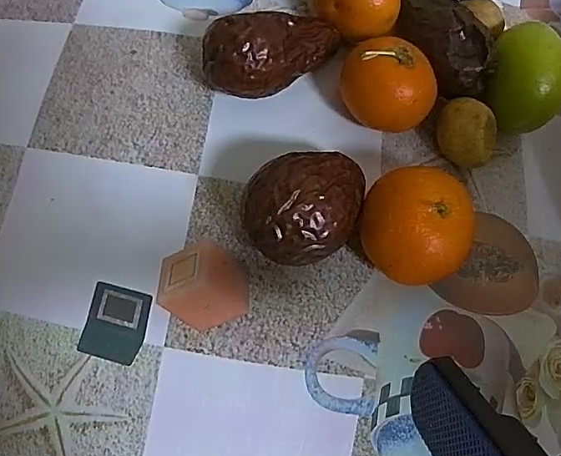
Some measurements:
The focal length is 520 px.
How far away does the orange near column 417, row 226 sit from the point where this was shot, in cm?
14.8 cm

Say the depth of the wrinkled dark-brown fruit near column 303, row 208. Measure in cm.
14.8 cm

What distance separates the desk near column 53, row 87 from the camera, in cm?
17.8 cm

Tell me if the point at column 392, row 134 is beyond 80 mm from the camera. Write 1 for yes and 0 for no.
1

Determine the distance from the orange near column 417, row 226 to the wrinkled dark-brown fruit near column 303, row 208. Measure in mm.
35 mm

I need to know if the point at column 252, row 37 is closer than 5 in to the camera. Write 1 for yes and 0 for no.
0

